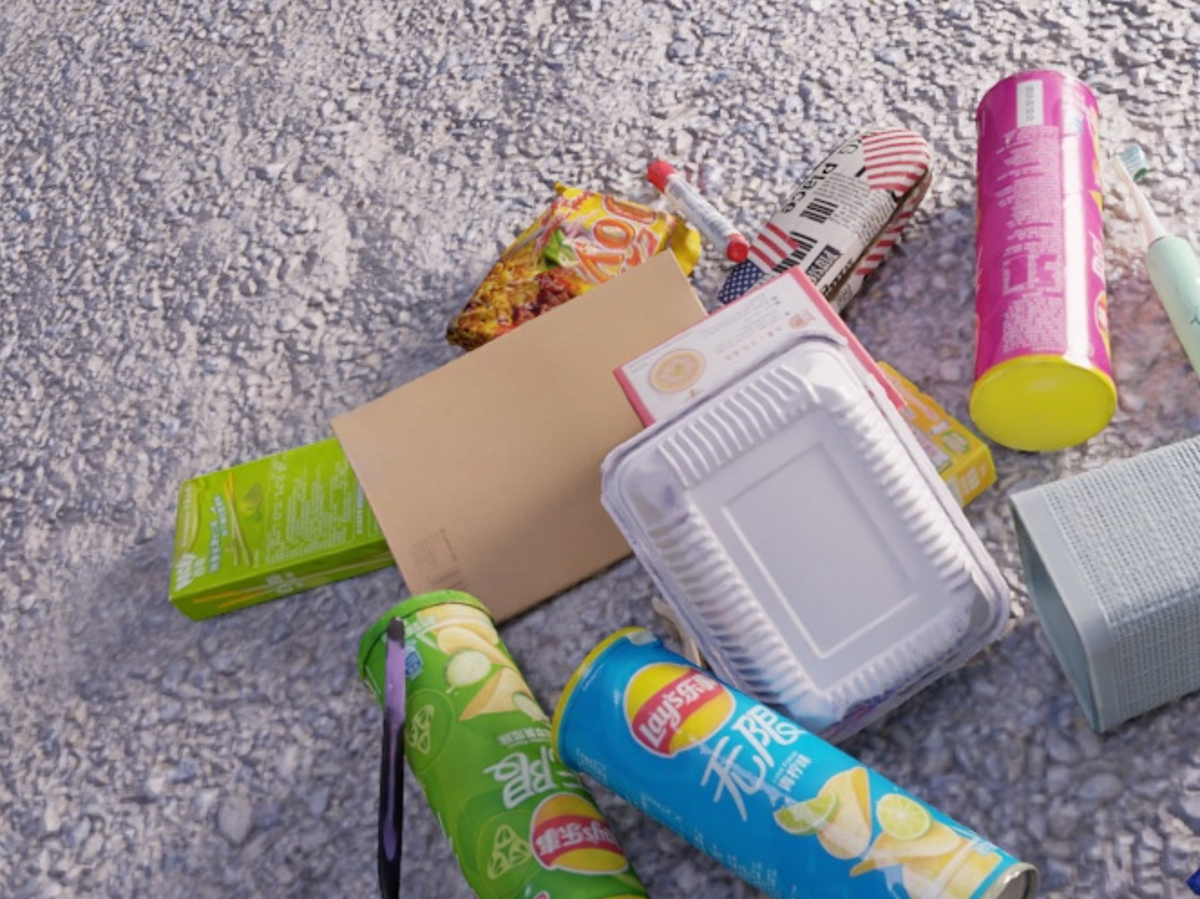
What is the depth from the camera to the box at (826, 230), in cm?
93.8
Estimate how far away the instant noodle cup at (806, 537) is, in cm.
74.8
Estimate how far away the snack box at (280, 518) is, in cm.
93.4
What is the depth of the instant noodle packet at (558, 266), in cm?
97.1
